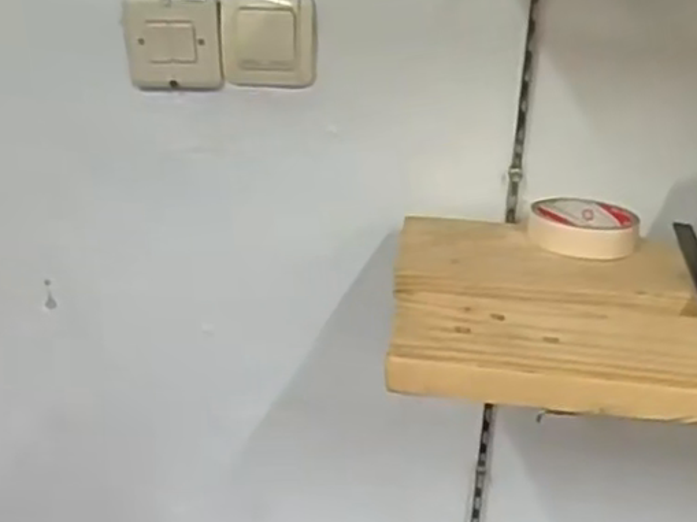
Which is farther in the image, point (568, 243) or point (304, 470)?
point (304, 470)

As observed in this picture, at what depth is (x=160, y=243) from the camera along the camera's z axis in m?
0.820

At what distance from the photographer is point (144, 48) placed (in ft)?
2.490

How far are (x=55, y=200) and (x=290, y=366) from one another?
27.4 cm

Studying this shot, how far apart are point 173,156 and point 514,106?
305 mm

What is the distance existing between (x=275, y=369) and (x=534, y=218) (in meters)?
0.300

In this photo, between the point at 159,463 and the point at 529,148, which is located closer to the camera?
the point at 529,148

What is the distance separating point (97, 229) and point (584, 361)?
0.502 meters

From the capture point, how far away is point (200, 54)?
0.754 meters

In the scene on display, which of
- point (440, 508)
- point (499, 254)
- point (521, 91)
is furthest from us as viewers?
point (440, 508)

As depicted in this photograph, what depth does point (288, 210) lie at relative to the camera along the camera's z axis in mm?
803

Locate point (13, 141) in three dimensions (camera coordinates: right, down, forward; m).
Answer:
(-0.318, -0.113, 0.832)

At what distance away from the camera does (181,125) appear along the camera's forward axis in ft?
2.554

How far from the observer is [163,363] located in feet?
2.867

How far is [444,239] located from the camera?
696 millimetres

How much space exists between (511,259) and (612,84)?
0.194m

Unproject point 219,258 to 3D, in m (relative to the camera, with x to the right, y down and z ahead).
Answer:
(-0.120, -0.003, 0.816)

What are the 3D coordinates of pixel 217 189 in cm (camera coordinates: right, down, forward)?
(-12.0, -6.5, 79.6)

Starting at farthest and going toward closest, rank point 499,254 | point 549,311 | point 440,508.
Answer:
point 440,508 → point 499,254 → point 549,311

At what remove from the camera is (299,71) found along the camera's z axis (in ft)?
2.469

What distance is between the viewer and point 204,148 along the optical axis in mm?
784

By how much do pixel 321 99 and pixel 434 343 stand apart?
330 mm

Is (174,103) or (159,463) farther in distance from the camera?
(159,463)
